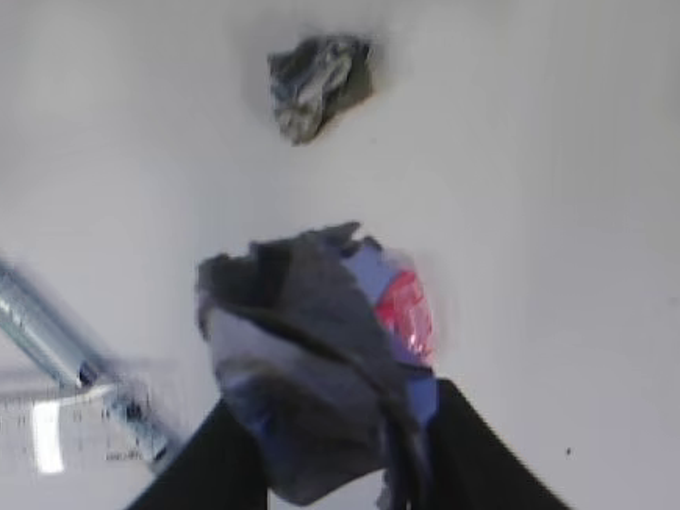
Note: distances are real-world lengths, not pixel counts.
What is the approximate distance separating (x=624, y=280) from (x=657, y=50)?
3.11 inches

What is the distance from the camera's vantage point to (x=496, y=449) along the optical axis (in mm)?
95

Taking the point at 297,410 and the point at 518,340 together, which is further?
the point at 518,340

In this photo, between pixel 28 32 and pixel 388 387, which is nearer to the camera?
pixel 388 387

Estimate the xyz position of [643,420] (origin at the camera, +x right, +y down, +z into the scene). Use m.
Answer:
(0.110, 0.060, 0.282)

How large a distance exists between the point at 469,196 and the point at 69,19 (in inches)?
5.90

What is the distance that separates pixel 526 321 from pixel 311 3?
5.27 inches

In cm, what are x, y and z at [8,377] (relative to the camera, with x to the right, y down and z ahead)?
(-12.1, 4.5, 28.3)

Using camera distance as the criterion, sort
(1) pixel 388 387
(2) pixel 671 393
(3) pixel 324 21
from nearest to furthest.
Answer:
(1) pixel 388 387
(3) pixel 324 21
(2) pixel 671 393

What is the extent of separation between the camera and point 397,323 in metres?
0.263

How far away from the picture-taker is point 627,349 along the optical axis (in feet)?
0.910

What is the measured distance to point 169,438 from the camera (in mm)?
286

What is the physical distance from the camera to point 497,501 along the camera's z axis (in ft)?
0.275

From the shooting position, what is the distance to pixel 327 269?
4.19 inches

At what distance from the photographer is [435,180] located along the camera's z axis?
0.268m

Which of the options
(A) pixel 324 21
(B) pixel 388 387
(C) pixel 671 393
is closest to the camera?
(B) pixel 388 387

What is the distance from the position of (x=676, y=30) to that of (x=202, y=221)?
0.173 m

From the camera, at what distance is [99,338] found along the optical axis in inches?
11.14

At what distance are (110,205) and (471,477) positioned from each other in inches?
8.39

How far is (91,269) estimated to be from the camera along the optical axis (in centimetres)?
27.8

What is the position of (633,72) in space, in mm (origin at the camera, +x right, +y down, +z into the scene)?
(99, -61, 258)

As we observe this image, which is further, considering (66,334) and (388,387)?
(66,334)

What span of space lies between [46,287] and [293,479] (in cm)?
20.1
